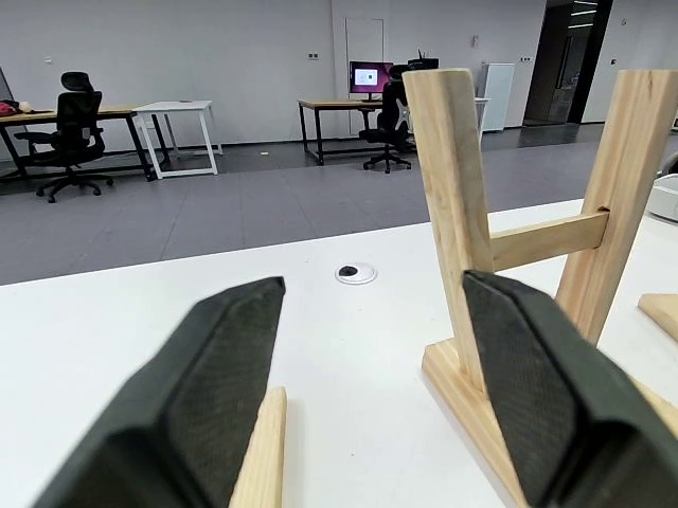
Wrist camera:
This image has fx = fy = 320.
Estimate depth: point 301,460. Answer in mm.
Approx. 228 millimetres
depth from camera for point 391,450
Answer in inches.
Approx. 9.2 inches
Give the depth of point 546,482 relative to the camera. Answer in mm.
Approx. 59 millimetres
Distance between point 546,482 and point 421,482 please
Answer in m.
Approx. 0.189 metres
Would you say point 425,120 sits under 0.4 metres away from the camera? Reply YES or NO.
YES
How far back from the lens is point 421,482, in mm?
Approx. 216 millimetres
